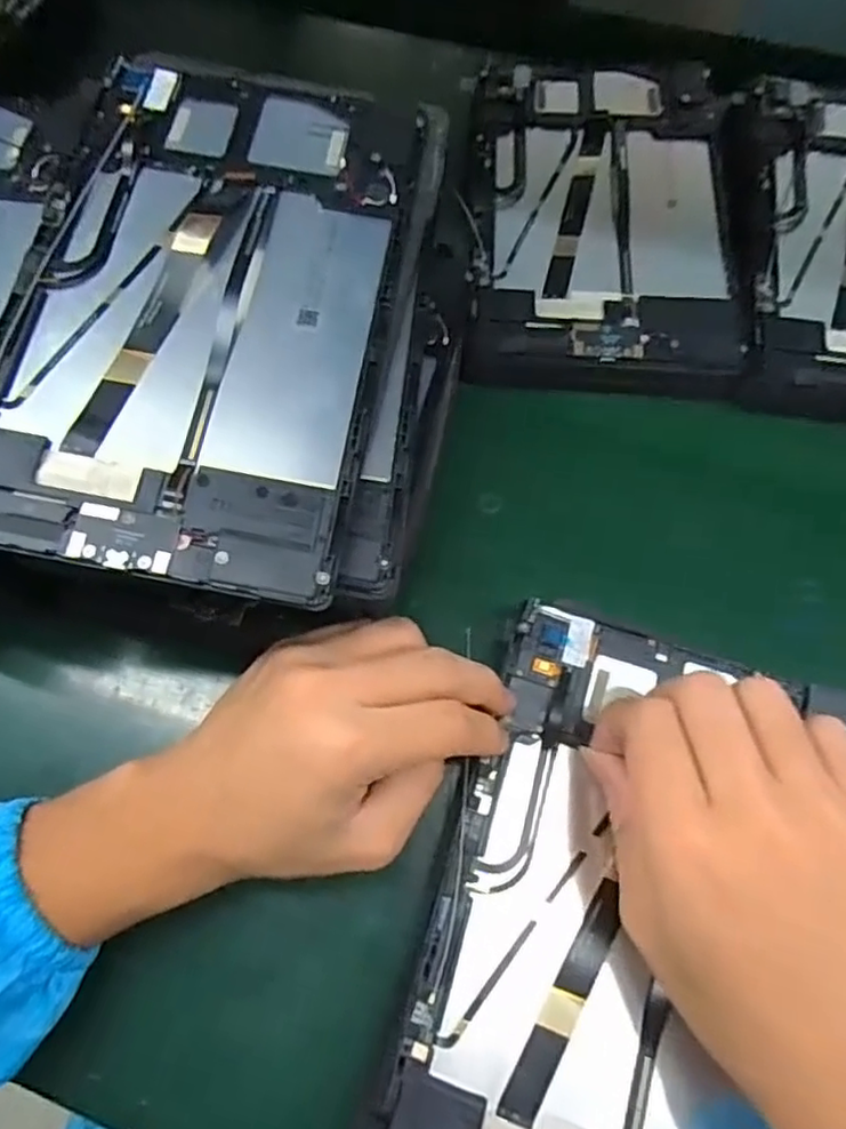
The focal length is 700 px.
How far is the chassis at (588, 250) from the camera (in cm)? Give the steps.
Edges: (606, 70), (606, 390)
Physical span ≈ 19.2 cm
Span in the image = 390 - 70 = 320 px
Depth = focal length · physical span / span in the image = 700 · 19.2 / 320 = 42.0 cm
